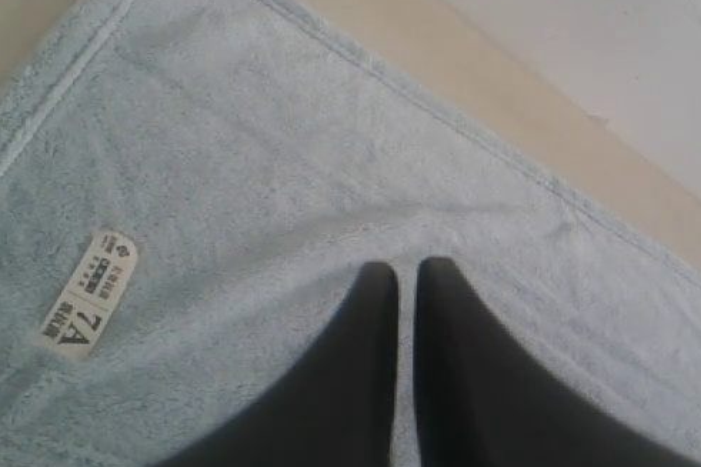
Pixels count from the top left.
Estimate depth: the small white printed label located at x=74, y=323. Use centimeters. The camera is 27.4 cm from the small white printed label located at x=74, y=323.
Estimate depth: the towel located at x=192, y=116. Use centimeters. The camera is 37.8 cm from the towel located at x=192, y=116.
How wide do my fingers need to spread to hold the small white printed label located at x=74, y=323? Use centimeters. Probably around 2.0 cm.
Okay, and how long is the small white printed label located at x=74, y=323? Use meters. It comes to about 0.058 m.
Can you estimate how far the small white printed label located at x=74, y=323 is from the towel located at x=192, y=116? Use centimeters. It's about 13.6 cm.
